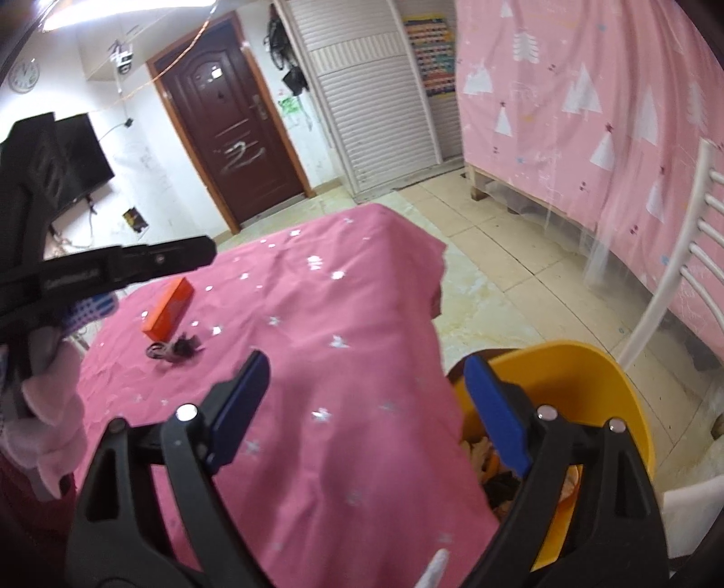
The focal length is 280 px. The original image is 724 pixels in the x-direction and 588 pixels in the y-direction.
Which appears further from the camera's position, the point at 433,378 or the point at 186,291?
the point at 186,291

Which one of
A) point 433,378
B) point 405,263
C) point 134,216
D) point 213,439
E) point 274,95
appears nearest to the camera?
point 213,439

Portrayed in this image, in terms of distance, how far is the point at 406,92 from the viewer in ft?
5.266

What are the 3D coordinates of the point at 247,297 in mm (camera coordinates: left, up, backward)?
(116, -12, -254)

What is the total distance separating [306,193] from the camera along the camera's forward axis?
249.2cm

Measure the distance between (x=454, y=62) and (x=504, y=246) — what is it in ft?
5.025

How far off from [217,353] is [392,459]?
6.67 inches

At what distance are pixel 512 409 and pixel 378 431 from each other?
0.080 m

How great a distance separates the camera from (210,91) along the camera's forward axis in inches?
66.54

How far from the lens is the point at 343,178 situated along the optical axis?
2153mm

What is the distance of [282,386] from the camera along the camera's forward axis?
0.544 feet

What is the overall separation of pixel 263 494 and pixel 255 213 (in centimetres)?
270.4

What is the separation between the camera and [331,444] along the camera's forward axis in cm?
13.1

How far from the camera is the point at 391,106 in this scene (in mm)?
1652

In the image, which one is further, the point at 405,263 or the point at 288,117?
the point at 288,117

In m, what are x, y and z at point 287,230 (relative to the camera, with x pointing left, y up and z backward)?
(0.098, 0.067, -0.330)

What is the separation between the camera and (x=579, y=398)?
0.783 feet
